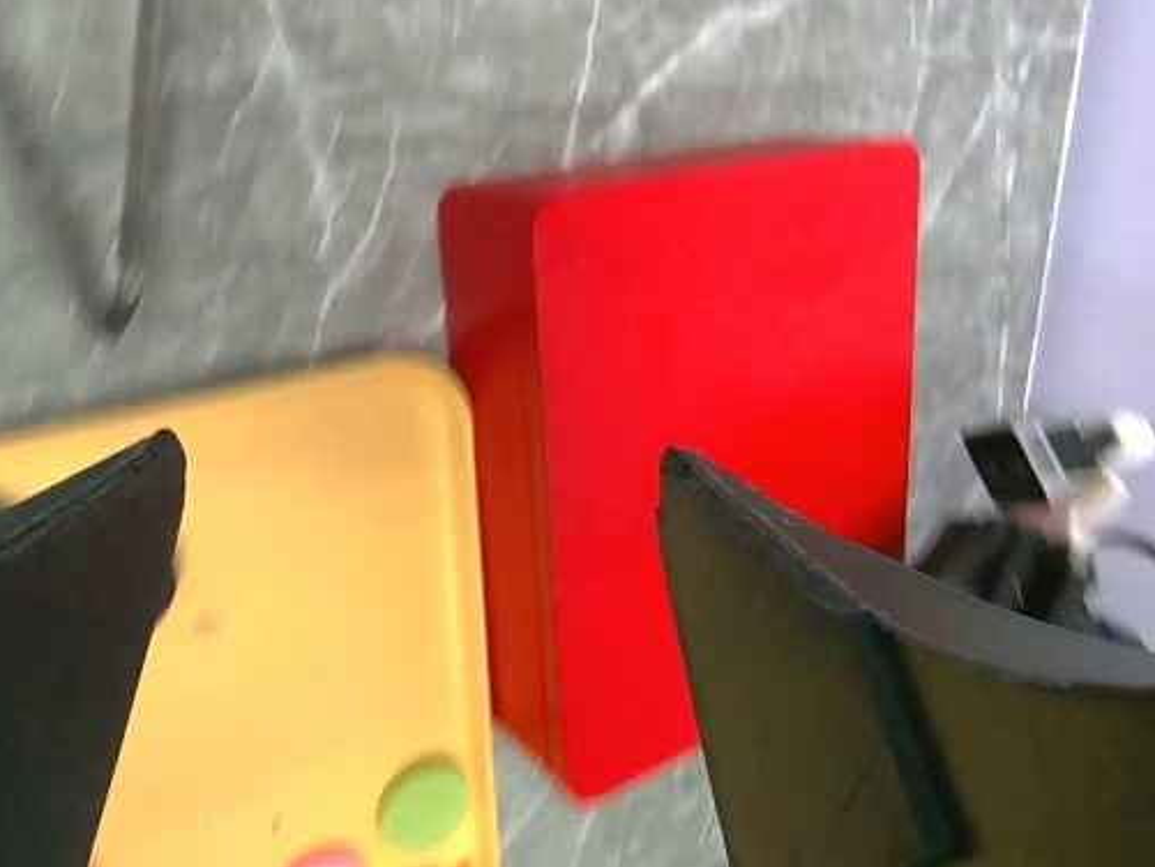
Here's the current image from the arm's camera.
Operator: Is the green cookie at pixel 425,803 more than 0.08 m in width?
Robot: No.
Operator: Measure how far the green cookie at pixel 425,803 and the tray at pixel 319,536 are from each other. Use a full sentence.
Robot: The segment joining the green cookie at pixel 425,803 and the tray at pixel 319,536 has a length of 0.144 m.
Operator: depth of the tray at pixel 319,536
Use a full sentence.
Robot: The picture puts the tray at pixel 319,536 at a depth of 0.347 m.
